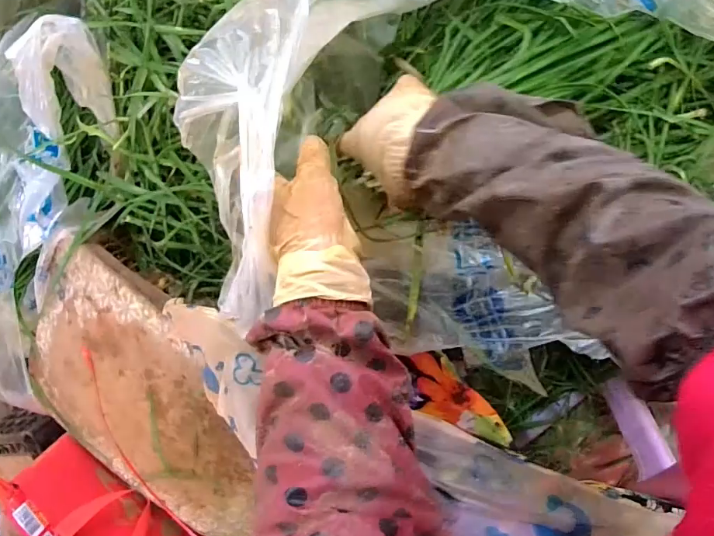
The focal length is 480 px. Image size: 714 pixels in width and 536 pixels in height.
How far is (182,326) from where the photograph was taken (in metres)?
0.41

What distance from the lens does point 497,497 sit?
284 millimetres

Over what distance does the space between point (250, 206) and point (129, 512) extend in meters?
0.60

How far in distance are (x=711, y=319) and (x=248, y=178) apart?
256 mm

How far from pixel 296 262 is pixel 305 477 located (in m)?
0.12

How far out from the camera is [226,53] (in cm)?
26.0

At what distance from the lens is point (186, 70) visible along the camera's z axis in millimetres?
281

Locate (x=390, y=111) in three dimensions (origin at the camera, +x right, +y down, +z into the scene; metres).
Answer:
(0.025, -0.128, 0.378)

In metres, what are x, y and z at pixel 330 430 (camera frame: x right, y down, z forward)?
(-0.017, 0.087, 0.246)

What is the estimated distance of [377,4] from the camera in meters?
0.39

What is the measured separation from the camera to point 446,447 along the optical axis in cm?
30.9

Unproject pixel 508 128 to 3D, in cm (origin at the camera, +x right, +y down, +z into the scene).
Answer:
(9.5, -8.9, 28.2)

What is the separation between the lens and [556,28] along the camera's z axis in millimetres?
389

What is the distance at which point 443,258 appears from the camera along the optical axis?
425 millimetres

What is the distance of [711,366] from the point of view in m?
0.16

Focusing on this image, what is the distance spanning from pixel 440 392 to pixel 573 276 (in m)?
0.22

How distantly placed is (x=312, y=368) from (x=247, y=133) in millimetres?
137
